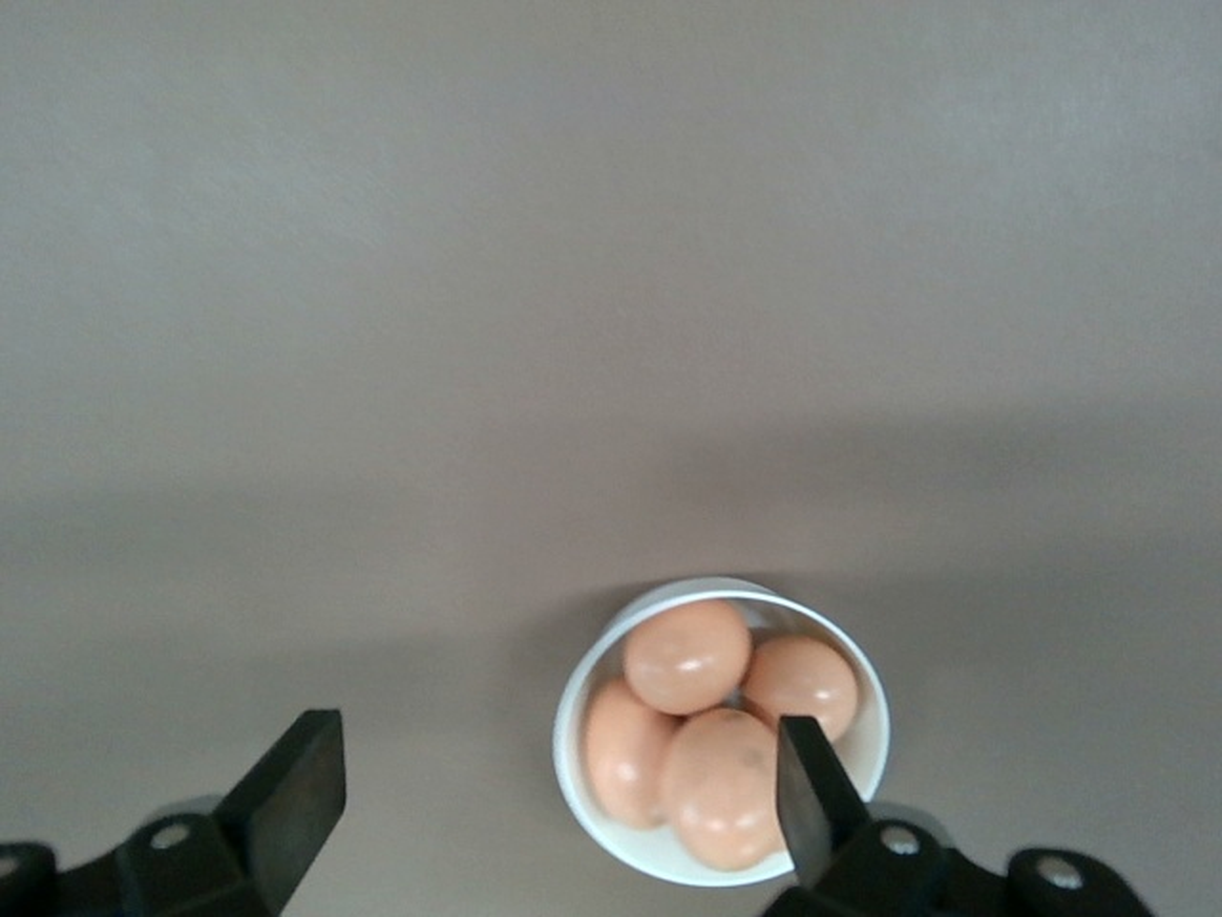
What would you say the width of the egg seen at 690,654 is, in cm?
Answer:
4.6 cm
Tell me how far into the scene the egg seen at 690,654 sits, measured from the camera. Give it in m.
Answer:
0.251 m
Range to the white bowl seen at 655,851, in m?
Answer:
0.272 m
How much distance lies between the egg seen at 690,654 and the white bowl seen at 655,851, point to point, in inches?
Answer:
3.2 in
